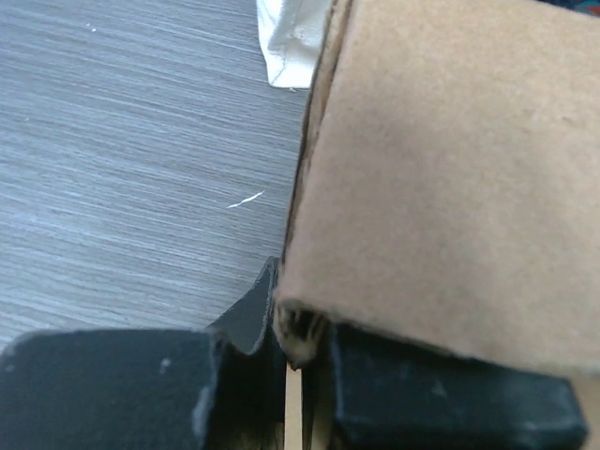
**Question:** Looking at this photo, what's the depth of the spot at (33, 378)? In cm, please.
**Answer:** That's 3.1 cm.

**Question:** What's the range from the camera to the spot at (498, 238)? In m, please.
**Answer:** It's about 0.064 m away.

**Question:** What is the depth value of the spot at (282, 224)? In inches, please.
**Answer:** About 9.1 in.

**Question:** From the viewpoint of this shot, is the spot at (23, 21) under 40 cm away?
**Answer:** yep

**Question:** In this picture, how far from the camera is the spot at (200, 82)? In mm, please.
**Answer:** The depth is 258 mm.

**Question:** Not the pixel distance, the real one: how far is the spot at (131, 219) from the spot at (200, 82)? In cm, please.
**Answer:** 10.8 cm

